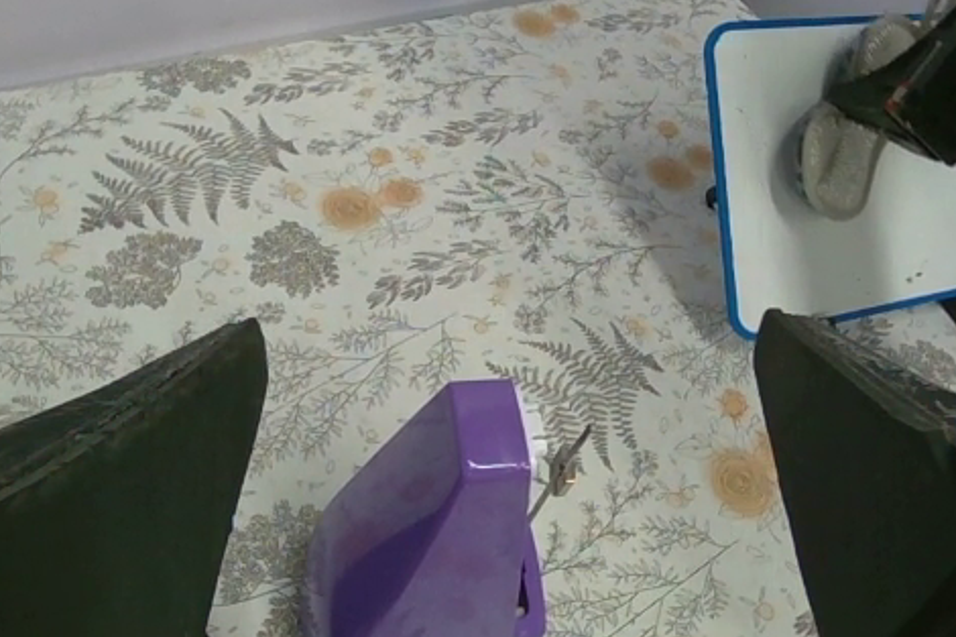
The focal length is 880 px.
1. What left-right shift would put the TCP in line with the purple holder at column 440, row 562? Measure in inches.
left: 1.1
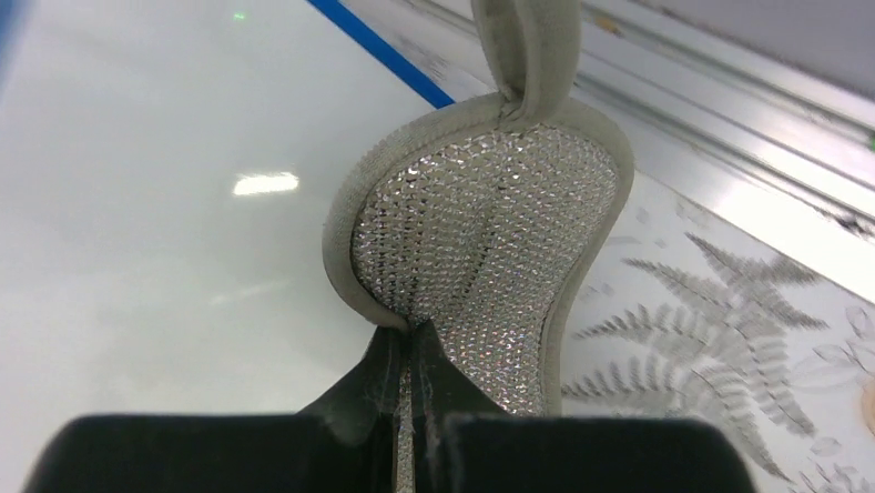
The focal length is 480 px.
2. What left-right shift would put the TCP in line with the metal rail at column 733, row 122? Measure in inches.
right: 5.8
